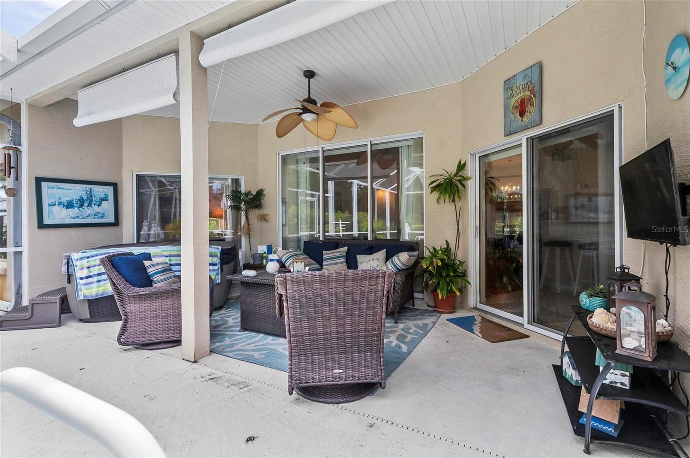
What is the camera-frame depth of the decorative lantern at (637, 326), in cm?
151.2
